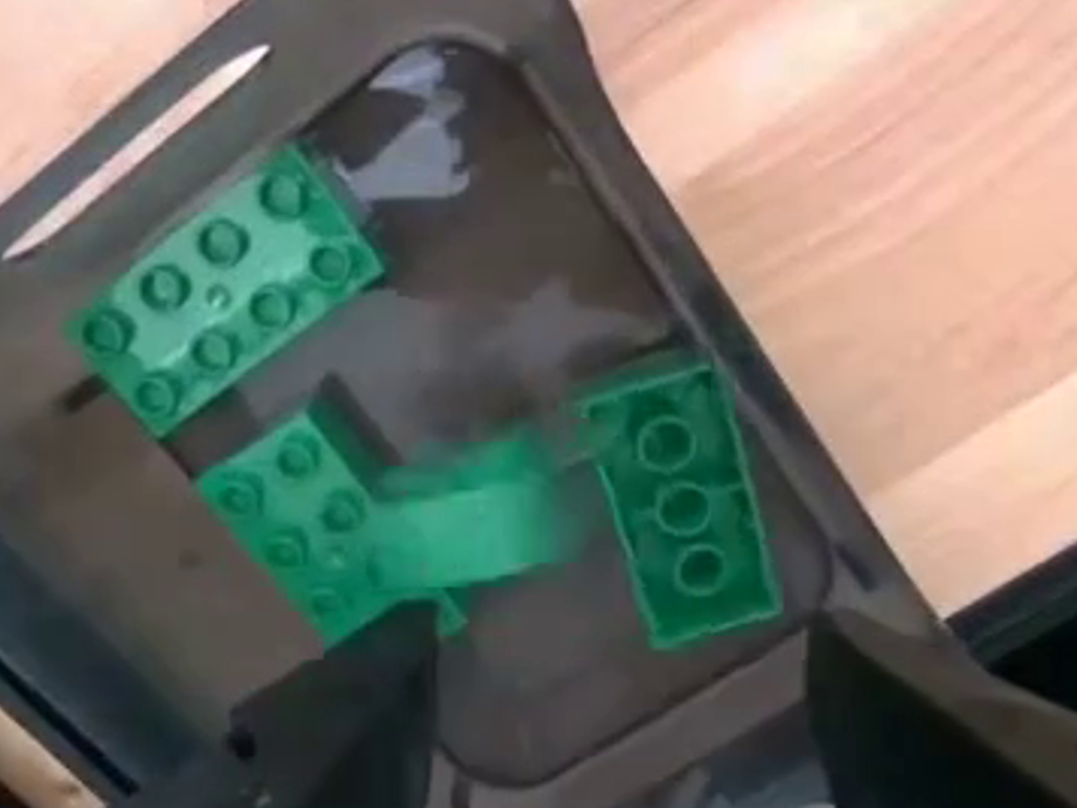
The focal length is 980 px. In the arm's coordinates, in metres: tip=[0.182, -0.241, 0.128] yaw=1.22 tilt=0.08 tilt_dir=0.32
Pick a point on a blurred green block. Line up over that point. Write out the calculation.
Blurred green block: pixel (455, 518)
Spot straight below the gripper: (539, 337)
Offset right in the picture ≈ -0.021 m
Offset up in the picture ≈ -0.028 m
Picture right, in the arm's axes = (cos(yaw), sin(yaw)) = (cos(1.22), sin(1.22)) = (0.344, 0.939)
Picture up, in the arm's axes = (-sin(yaw), cos(yaw)) = (-0.939, 0.344)
Move = offset right × picture right + offset up × picture up = -0.021 × (0.344, 0.939) + (-0.028) × (-0.939, 0.344) = (0.019, -0.029) m
Goal = tip + move = (0.182, -0.241) + (0.019, -0.029) = (0.201, -0.270) m
Distance to move = √(0.019² + (-0.029)²) = 0.035 m
Lined up before moving (within 0.02 m)? 0.035 ≥ 0.02, so no
